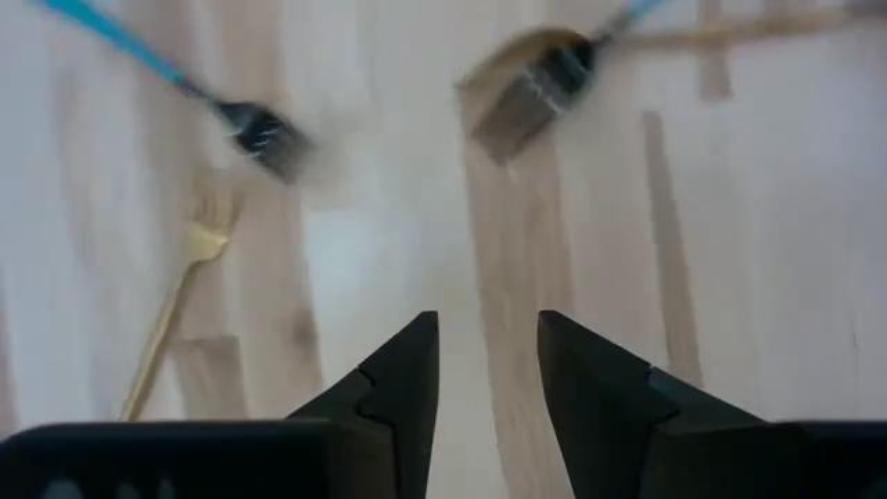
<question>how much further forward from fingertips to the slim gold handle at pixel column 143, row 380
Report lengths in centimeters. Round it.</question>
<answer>11</answer>
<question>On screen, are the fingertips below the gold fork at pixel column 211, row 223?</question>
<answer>Yes</answer>
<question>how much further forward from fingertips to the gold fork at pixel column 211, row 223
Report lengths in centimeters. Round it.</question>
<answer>13</answer>
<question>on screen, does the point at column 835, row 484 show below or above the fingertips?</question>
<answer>Below</answer>
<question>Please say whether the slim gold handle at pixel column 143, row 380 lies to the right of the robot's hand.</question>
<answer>No</answer>
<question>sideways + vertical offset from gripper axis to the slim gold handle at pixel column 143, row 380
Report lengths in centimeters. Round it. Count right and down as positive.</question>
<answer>(-18, 9)</answer>
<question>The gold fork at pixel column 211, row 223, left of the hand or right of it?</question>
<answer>left</answer>
